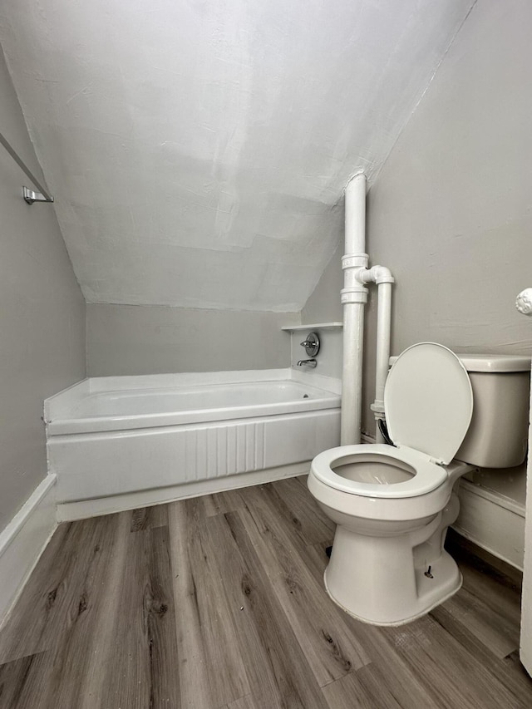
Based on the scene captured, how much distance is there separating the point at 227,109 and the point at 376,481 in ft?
5.90

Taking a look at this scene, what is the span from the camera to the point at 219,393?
248 centimetres

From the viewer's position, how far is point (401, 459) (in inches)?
45.1

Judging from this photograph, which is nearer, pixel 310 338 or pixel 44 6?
pixel 44 6

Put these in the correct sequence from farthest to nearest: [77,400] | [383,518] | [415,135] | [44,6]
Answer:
[77,400] → [415,135] → [44,6] → [383,518]

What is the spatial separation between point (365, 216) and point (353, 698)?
205 cm

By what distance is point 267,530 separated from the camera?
4.57 feet

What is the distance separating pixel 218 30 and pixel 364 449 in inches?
70.3

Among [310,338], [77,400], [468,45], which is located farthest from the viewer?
[310,338]

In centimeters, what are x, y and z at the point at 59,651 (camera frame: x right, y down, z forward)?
(-59, 85, 86)

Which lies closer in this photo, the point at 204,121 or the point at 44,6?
the point at 44,6

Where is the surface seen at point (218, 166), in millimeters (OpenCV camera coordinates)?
(-257, -1009, 1609)

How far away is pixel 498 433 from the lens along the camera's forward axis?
1057 mm

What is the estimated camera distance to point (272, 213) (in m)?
1.93

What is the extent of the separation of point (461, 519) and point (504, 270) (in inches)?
43.3

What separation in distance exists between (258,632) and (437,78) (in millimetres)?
2374

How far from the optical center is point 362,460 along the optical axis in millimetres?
1231

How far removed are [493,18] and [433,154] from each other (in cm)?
46

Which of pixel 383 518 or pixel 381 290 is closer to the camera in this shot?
pixel 383 518

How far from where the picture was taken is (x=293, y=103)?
145 cm

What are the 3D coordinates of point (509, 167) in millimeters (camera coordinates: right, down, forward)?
(948, -729, 1169)

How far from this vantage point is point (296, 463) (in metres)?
1.93

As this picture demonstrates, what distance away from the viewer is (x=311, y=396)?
2.34m
